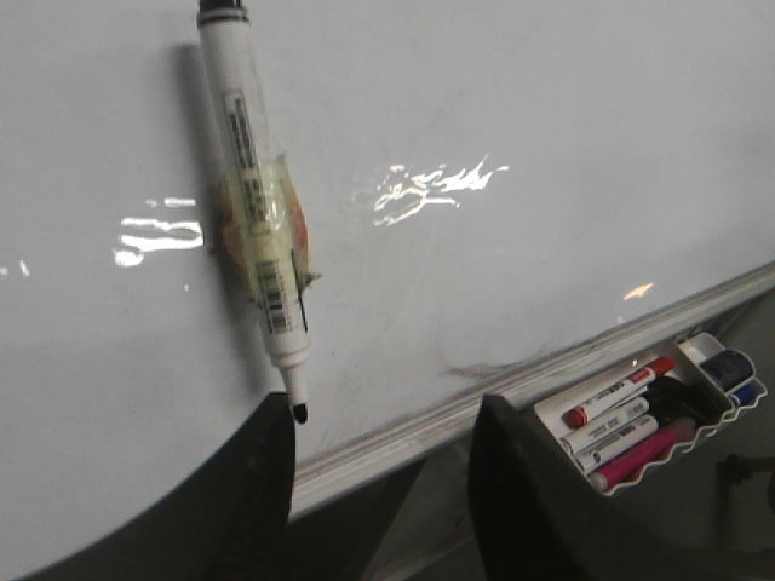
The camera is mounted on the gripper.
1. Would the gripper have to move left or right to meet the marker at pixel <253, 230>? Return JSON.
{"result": "left"}
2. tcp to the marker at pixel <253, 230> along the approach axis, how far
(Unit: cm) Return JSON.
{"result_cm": 8.2}
